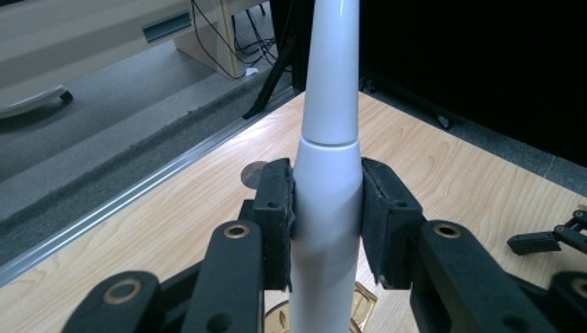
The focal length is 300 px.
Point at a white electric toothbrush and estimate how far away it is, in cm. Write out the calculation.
Position in the image: (327, 168)
Edges: (295, 165), (360, 167)
Span in pixels = √((360 - 295)² + (167 - 165)²) = 65 px
True span ≈ 2.0 cm
Depth = focal length × true span / span in pixels = 300 × 2.0 / 65 = 9.2 cm
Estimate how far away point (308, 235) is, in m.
0.095
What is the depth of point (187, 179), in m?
0.406
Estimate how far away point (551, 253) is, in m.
0.325
